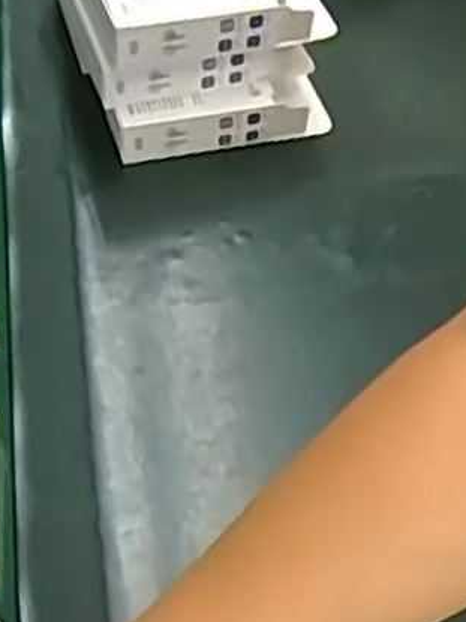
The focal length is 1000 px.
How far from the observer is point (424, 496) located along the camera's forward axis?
1.009ft

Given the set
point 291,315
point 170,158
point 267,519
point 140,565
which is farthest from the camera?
point 170,158

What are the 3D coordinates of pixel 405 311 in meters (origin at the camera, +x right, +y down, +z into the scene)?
(0.095, 0.000, 0.552)

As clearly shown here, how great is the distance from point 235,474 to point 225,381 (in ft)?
0.177

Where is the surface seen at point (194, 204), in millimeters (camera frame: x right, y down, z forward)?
(-23, -62, 601)

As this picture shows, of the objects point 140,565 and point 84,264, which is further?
point 84,264

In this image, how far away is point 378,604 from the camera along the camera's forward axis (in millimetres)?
308

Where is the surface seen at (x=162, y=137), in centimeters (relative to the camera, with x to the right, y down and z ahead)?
(-4.2, -10.3, 60.7)

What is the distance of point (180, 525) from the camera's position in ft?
1.511

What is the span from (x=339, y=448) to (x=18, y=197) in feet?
1.045

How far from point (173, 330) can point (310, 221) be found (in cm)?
11.4

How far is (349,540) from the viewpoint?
12.06 inches

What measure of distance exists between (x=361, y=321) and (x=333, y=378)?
1.70 inches

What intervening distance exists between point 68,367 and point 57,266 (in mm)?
67

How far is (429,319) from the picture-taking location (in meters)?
0.548

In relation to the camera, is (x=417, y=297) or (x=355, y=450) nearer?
(x=355, y=450)

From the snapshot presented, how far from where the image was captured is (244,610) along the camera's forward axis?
302mm

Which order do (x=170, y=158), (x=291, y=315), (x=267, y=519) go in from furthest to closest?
(x=170, y=158)
(x=291, y=315)
(x=267, y=519)

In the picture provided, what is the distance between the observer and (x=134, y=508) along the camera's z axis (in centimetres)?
46.2

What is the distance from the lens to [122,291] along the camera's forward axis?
547mm

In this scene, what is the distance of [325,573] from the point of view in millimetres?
305

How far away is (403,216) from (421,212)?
12 millimetres

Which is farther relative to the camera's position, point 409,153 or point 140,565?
point 409,153
